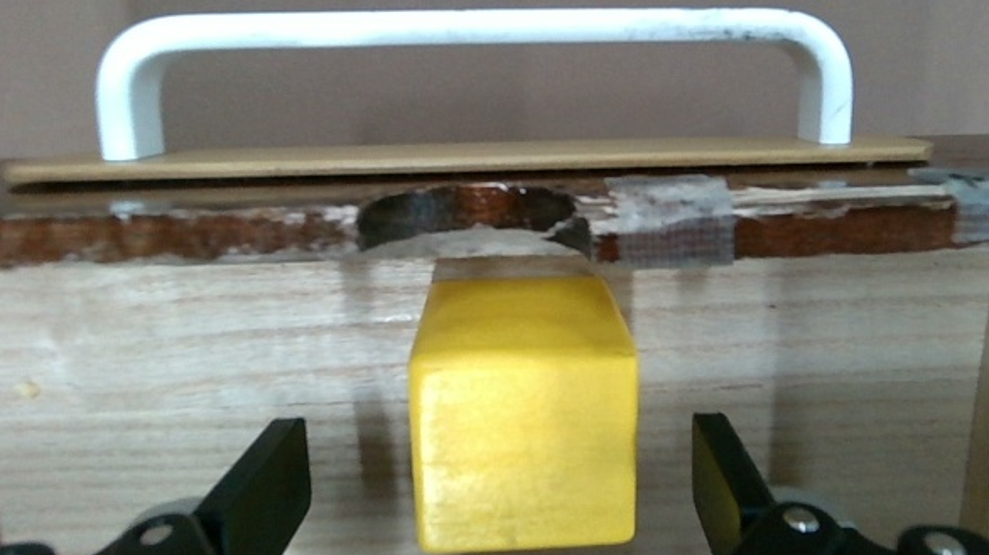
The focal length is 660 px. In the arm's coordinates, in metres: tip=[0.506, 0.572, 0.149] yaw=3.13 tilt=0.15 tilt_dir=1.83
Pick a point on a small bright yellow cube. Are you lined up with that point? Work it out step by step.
Small bright yellow cube: at (524, 409)
Spot straight below the gripper: (501, 427)
Gap right in the picture ≈ 0.005 m
Gap up in the picture ≈ 0.019 m
Picture right, in the arm's axes = (cos(yaw), sin(yaw)) = (cos(3.13), sin(3.13)) = (-1.000, 0.012)
Picture up, in the arm's axes = (-sin(yaw), cos(yaw)) = (-0.012, -1.000)
Move = gap right × picture right + gap up × picture up = 0.005 × (-1.000, 0.012) + 0.019 × (-0.012, -1.000) = (-0.005, -0.019) m
Target = tip + move = (0.506, 0.572) + (-0.005, -0.019) = (0.501, 0.553) m
Distance to move = √((-0.005)² + (-0.019)²) = 0.01965 m
Lined up (within 0.02 m)? 0.01965 < 0.02, so yes
